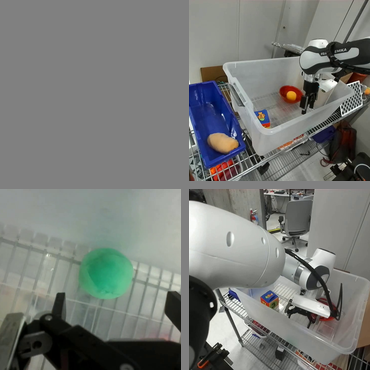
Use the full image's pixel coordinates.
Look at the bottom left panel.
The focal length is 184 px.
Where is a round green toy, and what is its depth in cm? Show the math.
Pixel: (106, 274)
Edges: (81, 262), (130, 284)
Span in pixels = sqrt((130 - 81)**2 + (284 - 262)**2) = 54 px
Actual span ~ 6.2 cm
Distance = focal length * actual span / span in pixels = 184 * 6.2 / 54 = 21.1 cm
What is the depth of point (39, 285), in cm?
25.7
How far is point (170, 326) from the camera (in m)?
0.286
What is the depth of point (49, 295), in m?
0.259
